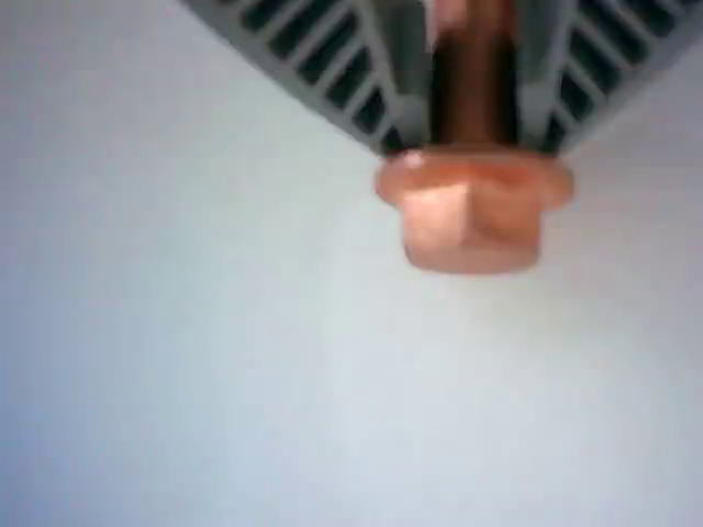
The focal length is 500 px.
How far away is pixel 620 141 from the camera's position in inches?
5.22

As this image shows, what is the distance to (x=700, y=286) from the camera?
14.5cm

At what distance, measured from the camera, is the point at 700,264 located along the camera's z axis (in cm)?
14.4

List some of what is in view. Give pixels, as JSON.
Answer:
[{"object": "paper sheet", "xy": [219, 384]}, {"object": "copper bolt", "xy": [473, 214]}]

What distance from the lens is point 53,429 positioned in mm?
112
